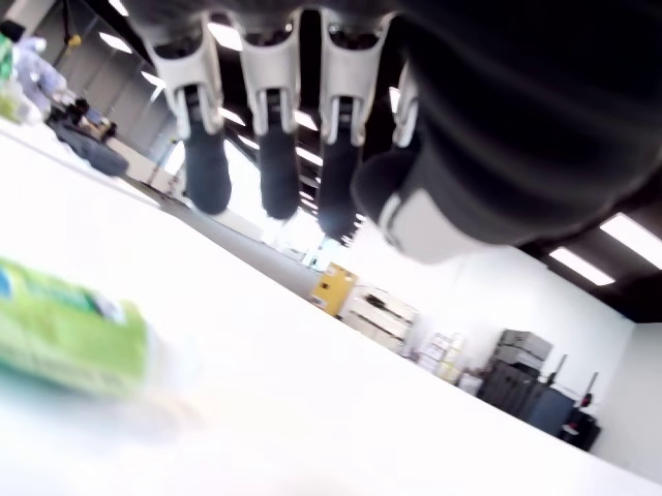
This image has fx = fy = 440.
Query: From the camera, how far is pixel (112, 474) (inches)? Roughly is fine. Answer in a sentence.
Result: The camera sees pixel (112, 474) at a depth of 3 inches.
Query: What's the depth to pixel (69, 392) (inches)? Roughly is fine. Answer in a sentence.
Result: The camera is separated from pixel (69, 392) by 3 inches.
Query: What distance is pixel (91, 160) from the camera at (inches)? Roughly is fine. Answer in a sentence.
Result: The camera sees pixel (91, 160) at a depth of 22 inches.
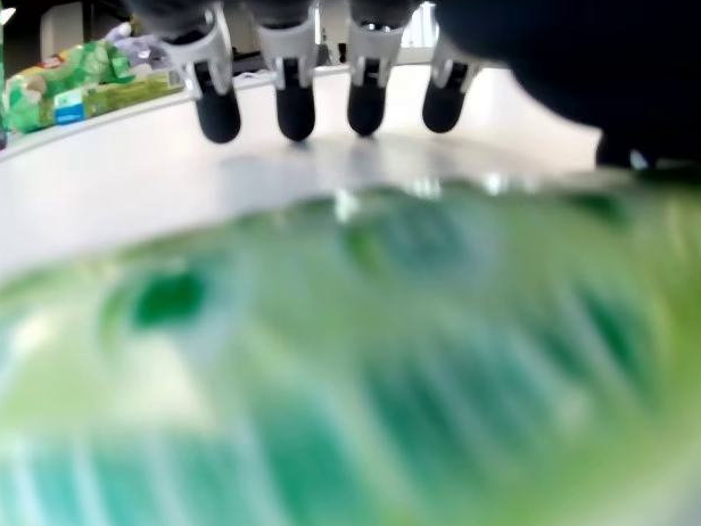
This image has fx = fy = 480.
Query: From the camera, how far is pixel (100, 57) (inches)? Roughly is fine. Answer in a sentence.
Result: The camera sees pixel (100, 57) at a depth of 18 inches.
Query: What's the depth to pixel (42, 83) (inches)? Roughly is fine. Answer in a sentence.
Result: The camera is separated from pixel (42, 83) by 16 inches.
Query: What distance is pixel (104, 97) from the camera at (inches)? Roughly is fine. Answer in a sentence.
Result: The camera sees pixel (104, 97) at a depth of 15 inches.
